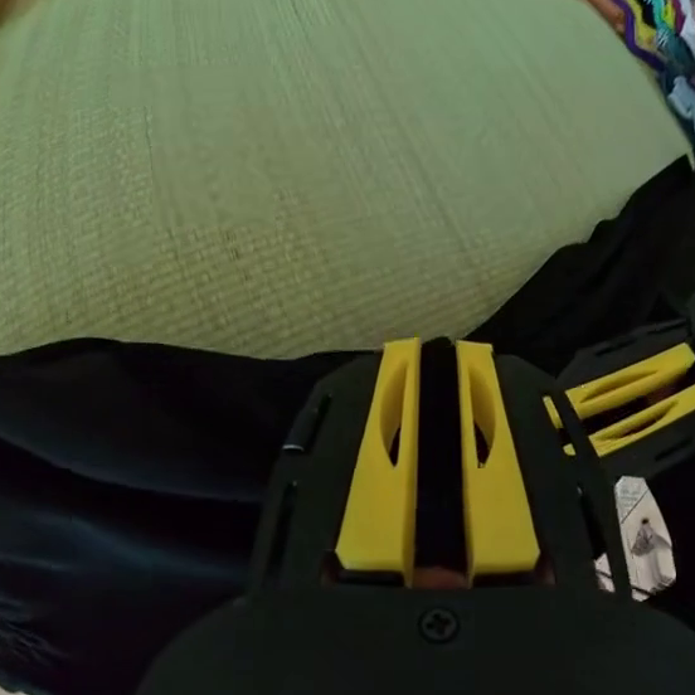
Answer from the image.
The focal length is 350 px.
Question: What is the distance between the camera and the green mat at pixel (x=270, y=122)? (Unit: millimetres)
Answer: The depth is 264 millimetres.

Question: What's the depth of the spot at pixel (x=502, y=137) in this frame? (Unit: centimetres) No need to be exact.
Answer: Its depth is about 32 centimetres.

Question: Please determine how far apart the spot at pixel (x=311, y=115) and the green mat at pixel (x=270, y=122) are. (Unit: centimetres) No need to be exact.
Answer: Looks like 4 centimetres.

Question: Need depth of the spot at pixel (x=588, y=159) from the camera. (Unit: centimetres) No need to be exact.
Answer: That's 35 centimetres.

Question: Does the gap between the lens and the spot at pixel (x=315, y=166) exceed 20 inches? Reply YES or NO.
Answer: NO

